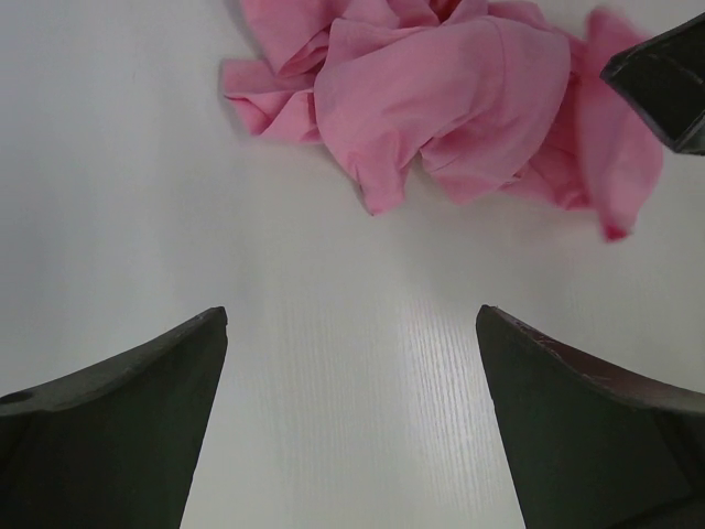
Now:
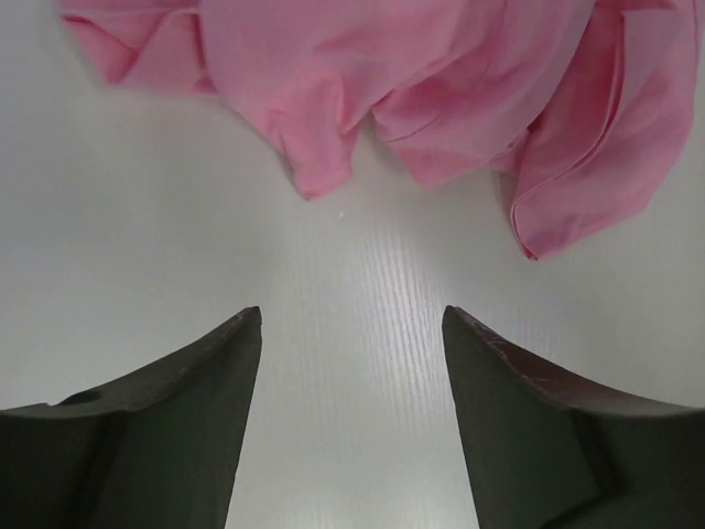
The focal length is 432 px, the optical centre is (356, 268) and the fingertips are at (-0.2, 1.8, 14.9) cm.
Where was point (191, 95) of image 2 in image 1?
[303, 142]
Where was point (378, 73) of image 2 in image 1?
[423, 126]
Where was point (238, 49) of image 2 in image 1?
[337, 111]
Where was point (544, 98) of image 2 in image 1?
[538, 141]
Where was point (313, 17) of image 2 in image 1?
[383, 93]
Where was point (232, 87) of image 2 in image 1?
[329, 135]
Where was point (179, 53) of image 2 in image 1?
[298, 116]
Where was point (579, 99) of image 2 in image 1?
[568, 148]
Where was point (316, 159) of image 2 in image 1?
[380, 185]
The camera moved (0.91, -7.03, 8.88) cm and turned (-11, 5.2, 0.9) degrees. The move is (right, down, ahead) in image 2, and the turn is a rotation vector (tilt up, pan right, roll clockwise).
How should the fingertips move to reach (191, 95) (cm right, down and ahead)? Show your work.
Match in image 1: (303, 142)
Lens distortion: small
Without the rotation = (303, 142) rotated by (11, -5.2, -0.9) degrees = (254, 44)
Disparity in x = 254 - 191 = 63 px
Pixels from centre = 254 - 356 = -102 px
Depth = (focal length * move right - pixels from centre * move ahead) / disparity = (432 * 0.91 - (-102) * 8.88) / 63 = (393.12 - (-905.76)) / 63 = 1298.88 / 63 = 20.6 cm
Right of the camera = (x - centre x) * depth / focal length = (191 - 356) * 20.6 / 432 = -7.9 cm
Down from the camera = (y - centre y) * depth / focal length = (95 - 268) * 20.6 / 432 = -8.2 cm
From the fingertips = (right, down, depth) - fingertips = (-7.9, -8.2, 20.6) - (-0.2, 1.8, 14.9) = (-7.7, -10.0, 5.7) cm
Between the fingers? no
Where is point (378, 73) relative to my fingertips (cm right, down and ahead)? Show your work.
Match in image 1: (423, 126)
Lens distortion: small
Without the rotation = (423, 126) rotated by (11, -5.2, -0.9) degrees = (384, 28)
Disparity in y = 28 - 73 = -45 px
Pixels from centre = 28 - 268 = -240 px
Depth = (focal length * move down - pixels from centre * move ahead) / disparity = (432 * (-7.03) - (-240) * 8.88) / (-45) = (-3036.96 - (-2131.2)) / (-45) = -905.76 / (-45) = 20.1 cm
Right of the camera = (x - centre x) * depth / focal length = (378 - 356) * 20.1 / 432 = 1.0 cm
Down from the camera = (y - centre y) * depth / focal length = (73 - 268) * 20.1 / 432 = -9.1 cm
From the fingertips = (right, down, depth) - fingertips = (1.0, -9.1, 20.1) - (-0.2, 1.8, 14.9) = (1.2, -10.9, 5.2) cm
Between the fingers? no
